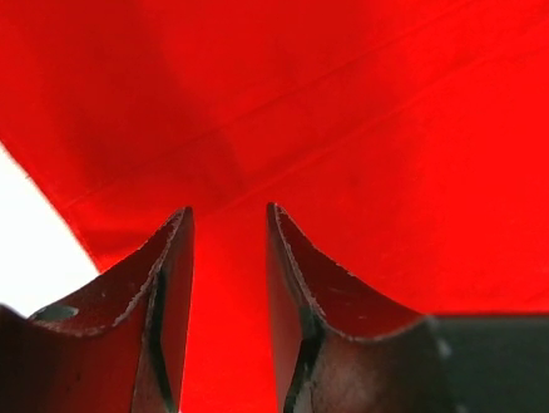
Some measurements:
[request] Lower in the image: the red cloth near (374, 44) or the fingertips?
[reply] the fingertips
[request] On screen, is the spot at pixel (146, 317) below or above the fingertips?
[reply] below
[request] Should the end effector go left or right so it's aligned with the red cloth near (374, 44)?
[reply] right
